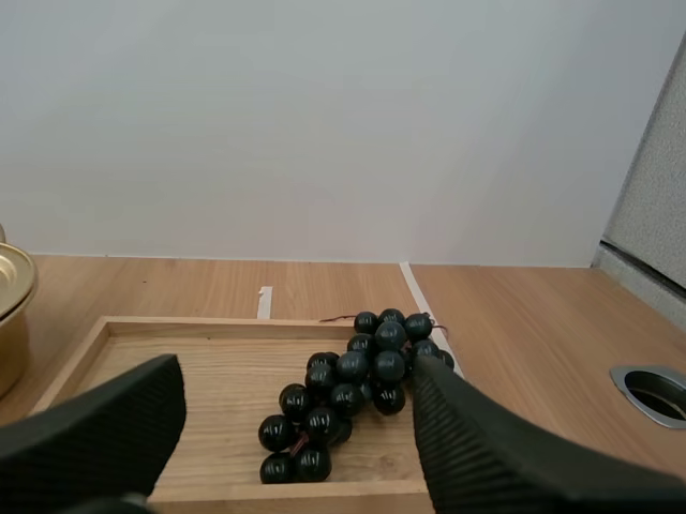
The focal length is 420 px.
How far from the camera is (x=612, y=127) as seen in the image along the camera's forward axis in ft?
1.528

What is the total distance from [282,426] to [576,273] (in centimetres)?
44.0

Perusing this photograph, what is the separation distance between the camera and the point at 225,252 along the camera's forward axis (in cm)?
48.4

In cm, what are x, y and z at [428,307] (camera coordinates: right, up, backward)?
(8.5, -4.8, -42.8)

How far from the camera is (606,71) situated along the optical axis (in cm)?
43.7

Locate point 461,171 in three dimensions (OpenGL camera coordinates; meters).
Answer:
(0.131, 0.101, -0.470)

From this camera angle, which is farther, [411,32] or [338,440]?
[411,32]

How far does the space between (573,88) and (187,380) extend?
0.475m

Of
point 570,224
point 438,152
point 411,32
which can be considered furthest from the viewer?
point 570,224

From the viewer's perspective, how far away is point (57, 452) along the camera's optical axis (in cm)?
6.8

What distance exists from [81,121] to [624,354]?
0.567 meters

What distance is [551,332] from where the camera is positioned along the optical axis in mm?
405

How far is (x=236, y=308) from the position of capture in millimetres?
404

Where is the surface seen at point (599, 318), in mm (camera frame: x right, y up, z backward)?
(267, -60, -433)

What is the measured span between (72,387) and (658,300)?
562 mm

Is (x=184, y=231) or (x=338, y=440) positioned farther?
(x=184, y=231)

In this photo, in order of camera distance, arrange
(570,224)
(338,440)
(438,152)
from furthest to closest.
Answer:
(570,224)
(438,152)
(338,440)

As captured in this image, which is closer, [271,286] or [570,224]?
[271,286]

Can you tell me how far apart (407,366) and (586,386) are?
166mm

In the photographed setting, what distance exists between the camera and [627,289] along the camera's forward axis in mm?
492

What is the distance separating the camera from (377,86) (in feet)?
1.379

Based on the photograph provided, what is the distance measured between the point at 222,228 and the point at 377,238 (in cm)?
18.0

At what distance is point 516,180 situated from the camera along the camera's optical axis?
18.94 inches
